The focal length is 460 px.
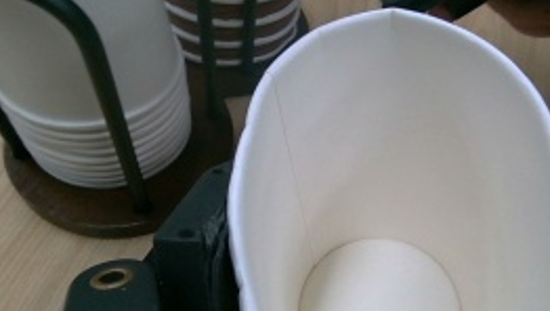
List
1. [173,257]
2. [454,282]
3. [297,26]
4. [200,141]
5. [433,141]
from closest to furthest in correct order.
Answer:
[173,257]
[433,141]
[454,282]
[200,141]
[297,26]

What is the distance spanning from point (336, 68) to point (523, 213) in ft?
0.15

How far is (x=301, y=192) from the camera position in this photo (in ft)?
0.36

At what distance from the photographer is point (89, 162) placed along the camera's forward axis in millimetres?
206

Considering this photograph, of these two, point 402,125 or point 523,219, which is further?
point 402,125

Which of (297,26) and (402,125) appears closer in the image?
(402,125)

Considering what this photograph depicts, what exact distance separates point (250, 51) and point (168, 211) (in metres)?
0.10

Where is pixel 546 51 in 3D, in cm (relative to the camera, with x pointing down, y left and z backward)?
(-8.0, -20.7, -32.7)

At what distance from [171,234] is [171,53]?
0.14 meters

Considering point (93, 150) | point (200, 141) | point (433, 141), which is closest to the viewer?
point (433, 141)

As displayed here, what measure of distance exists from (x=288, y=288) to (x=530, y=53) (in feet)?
0.99

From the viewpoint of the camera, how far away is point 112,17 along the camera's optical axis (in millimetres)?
165

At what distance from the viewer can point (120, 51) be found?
175 mm

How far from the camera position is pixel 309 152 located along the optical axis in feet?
0.34

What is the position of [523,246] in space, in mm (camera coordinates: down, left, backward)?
(18, -49, -82)

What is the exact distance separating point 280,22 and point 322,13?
0.264ft

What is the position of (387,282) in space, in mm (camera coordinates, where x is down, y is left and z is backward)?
(42, -37, -144)

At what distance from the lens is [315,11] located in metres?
0.33

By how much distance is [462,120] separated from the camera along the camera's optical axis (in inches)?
3.68

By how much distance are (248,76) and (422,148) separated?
0.18 metres

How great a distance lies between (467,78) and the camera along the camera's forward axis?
0.288 feet

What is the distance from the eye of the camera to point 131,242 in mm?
220

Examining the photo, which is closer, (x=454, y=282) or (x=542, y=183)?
(x=542, y=183)
